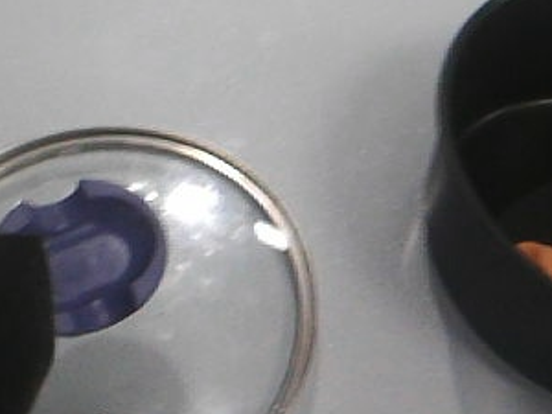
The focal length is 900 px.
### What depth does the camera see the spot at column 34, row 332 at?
10.8 cm

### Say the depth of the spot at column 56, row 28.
44.8 cm

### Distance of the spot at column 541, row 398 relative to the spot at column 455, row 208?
9.0 cm

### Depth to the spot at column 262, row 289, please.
38.0 cm

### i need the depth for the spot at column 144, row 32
44.9 cm

